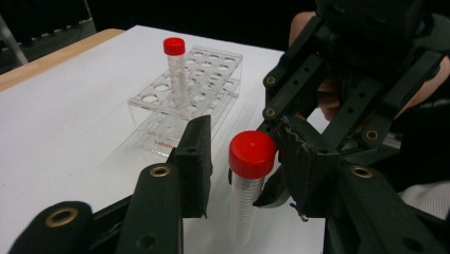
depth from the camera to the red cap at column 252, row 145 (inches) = 4.0
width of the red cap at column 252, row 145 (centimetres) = 1.9
